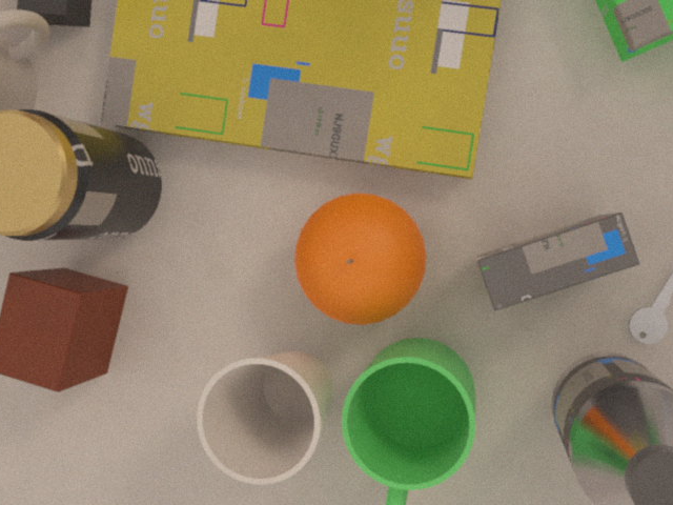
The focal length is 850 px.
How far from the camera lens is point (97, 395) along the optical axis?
0.565 meters

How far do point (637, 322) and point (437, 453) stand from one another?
5.62 inches

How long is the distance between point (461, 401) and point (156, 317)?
0.669ft

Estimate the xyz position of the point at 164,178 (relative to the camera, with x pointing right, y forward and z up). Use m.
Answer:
(-0.112, 0.554, 0.048)

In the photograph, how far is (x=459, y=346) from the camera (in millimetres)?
525

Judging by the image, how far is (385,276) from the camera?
46.5 cm

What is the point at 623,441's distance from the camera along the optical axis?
37.7 centimetres

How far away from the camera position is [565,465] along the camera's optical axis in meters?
0.517

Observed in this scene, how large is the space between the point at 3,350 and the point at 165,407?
0.110 m

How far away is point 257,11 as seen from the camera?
1.696 ft

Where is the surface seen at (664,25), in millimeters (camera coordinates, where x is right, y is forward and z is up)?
(178, 460, 123)

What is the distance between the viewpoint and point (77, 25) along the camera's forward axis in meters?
0.559

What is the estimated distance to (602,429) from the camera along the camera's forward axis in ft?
1.278

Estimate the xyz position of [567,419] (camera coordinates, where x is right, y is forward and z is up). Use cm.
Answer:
(11.9, 43.7, -8.6)

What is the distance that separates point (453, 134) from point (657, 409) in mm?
198

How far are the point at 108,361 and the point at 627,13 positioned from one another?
0.382 meters

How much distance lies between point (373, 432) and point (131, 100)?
25.4 centimetres

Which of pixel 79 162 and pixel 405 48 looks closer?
pixel 79 162

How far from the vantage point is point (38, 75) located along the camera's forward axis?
0.566m
